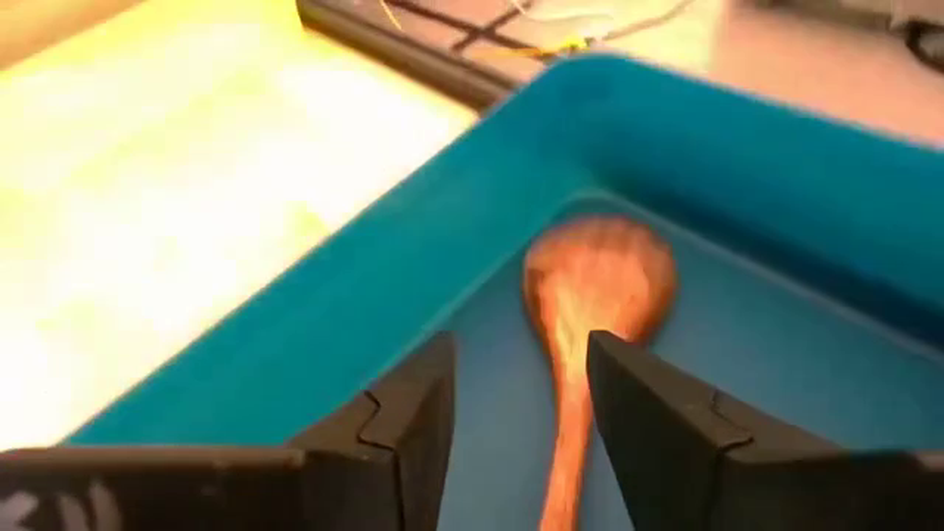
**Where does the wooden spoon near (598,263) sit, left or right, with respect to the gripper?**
right

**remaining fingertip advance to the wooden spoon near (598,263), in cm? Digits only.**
8

